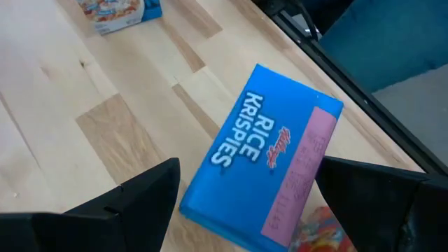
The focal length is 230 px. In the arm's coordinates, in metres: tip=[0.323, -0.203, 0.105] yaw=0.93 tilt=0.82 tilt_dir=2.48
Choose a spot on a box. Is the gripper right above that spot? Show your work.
Box: pixel (110, 14)
Going straight down, the gripper lands at: (247, 168)
Error right in the image ≈ -0.126 m
Error up in the image ≈ 0.176 m
Image right, in the arm's axes = (cos(yaw), sin(yaw)) = (cos(0.93), sin(0.93)) = (0.598, 0.802)
Image up, in the arm's axes = (-sin(yaw), cos(yaw)) = (-0.802, 0.598)
Move = error right × image right + error up × image up = -0.126 × (0.598, 0.802) + 0.176 × (-0.802, 0.598) = (-0.216, 0.004) m
New position = tip + move = (0.323, -0.203) + (-0.216, 0.004) = (0.107, -0.199) m
Length of the move = √((-0.216)² + 0.004²) = 0.216 m
Lined up (within 0.02 m)? 0.216 ≥ 0.02, so no
